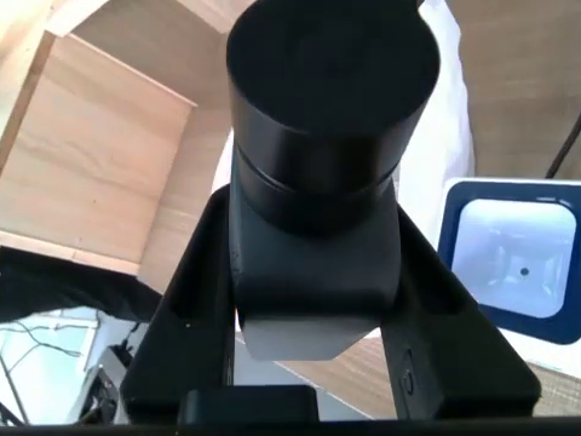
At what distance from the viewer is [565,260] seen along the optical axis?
22.2cm

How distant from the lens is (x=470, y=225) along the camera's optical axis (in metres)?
0.258

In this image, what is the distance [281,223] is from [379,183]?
21 millimetres

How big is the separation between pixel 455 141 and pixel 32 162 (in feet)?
1.825

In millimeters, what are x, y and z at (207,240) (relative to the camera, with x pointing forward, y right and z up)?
(100, -22, -6)

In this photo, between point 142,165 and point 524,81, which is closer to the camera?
point 524,81

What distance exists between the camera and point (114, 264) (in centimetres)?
66.5

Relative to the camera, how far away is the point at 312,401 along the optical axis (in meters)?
0.060

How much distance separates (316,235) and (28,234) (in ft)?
2.038

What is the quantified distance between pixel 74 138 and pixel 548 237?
1.981 feet

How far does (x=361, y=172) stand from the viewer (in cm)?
6.2

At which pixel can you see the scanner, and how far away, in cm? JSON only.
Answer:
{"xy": [524, 262], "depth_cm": 23.4}

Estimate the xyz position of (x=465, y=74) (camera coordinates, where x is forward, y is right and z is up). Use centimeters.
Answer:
(35.6, 15.2, 12.6)

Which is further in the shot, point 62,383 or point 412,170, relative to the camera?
point 62,383

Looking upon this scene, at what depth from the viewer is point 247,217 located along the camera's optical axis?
3.26 inches

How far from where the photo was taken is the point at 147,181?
669mm

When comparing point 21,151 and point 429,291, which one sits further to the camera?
point 21,151

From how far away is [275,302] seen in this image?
3.23 inches
